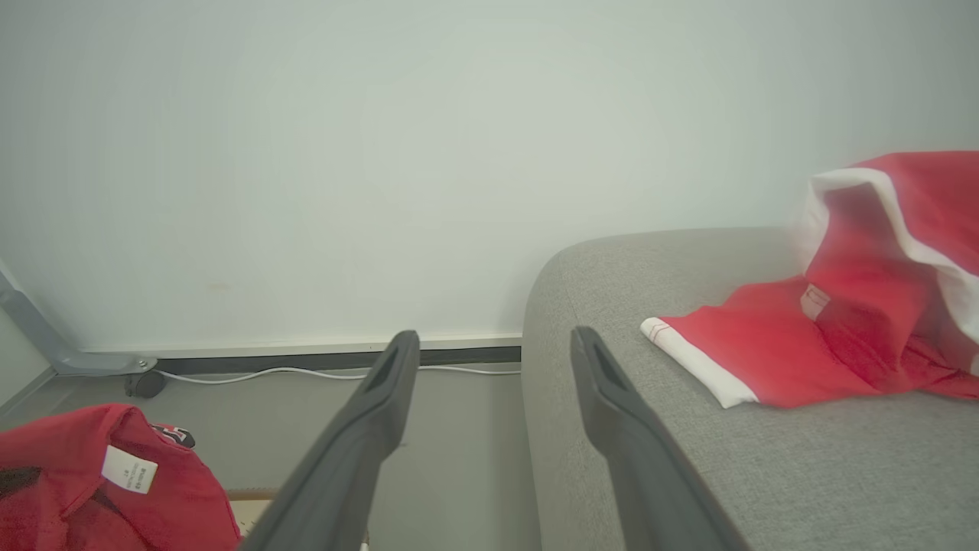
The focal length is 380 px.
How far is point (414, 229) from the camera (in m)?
0.657
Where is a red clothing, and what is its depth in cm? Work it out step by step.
Pixel: (861, 327)
Edge pixels: (808, 197), (817, 401)
Apparent size = √((817 − 808)² + (401 − 197)²) = 204 px
Real size ≈ 12.5 cm
Distance = focal length × real size ÷ apparent size = 380 × 12.5 ÷ 204 = 23.3 cm
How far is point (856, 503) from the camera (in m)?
0.179
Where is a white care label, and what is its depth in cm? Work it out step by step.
Pixel: (127, 471)
Edge pixels: (104, 461), (151, 480)
Apparent size = √((151 − 104)² + (480 − 461)²) = 51 px
Real size ≈ 2.9 cm
Distance = focal length × real size ÷ apparent size = 380 × 2.9 ÷ 51 = 21.6 cm
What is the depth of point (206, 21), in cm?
48.3
